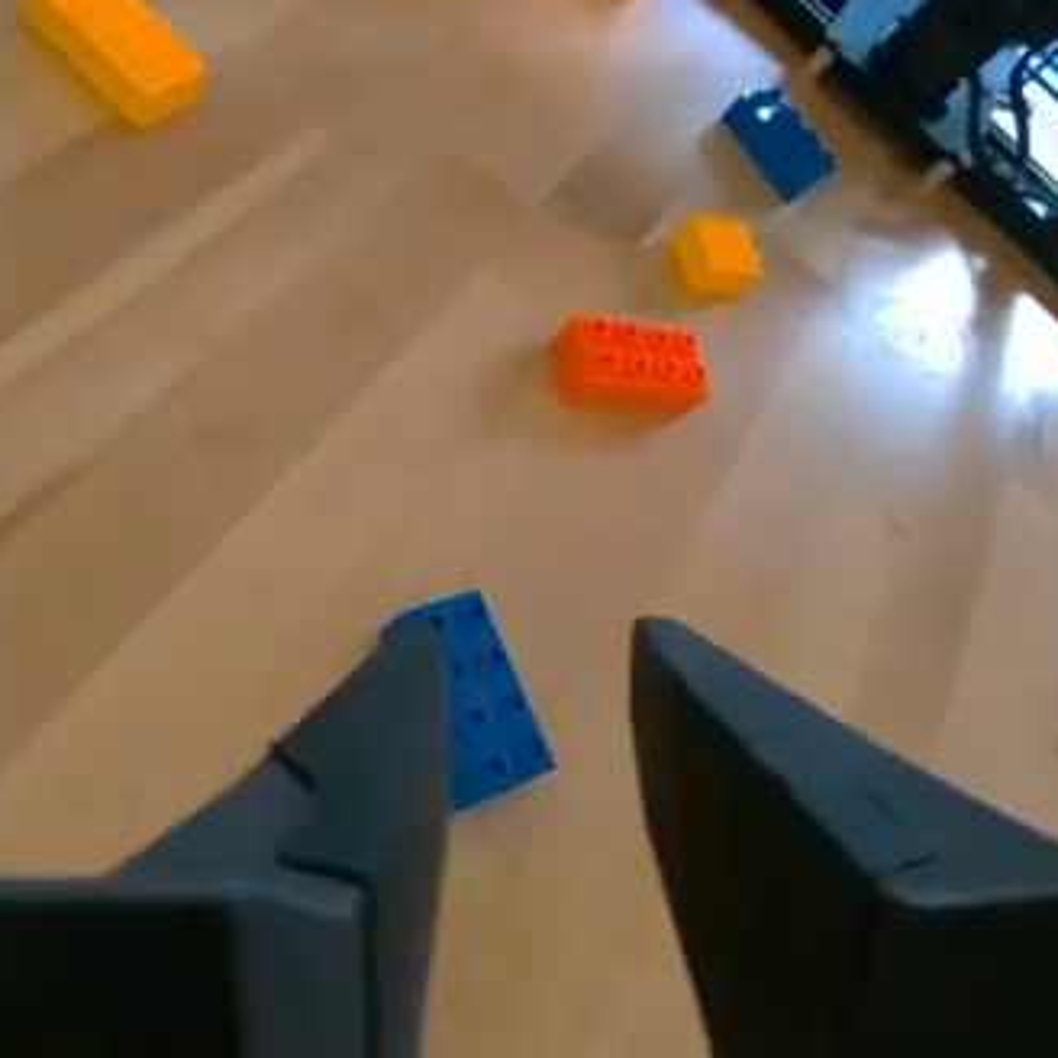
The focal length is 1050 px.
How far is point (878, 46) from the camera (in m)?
0.678
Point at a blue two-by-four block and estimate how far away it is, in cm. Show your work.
Position in the image: (769, 127)
Endpoints: (743, 97), (814, 186)
Span in the image = sqrt((814 - 743)^2 + (186 - 97)^2) = 114 px
Actual span: about 6.4 cm
Distance from the camera = focal length * actual span / span in the image = 1050 * 6.4 / 114 = 58.9 cm
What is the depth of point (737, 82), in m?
0.632
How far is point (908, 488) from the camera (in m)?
0.530
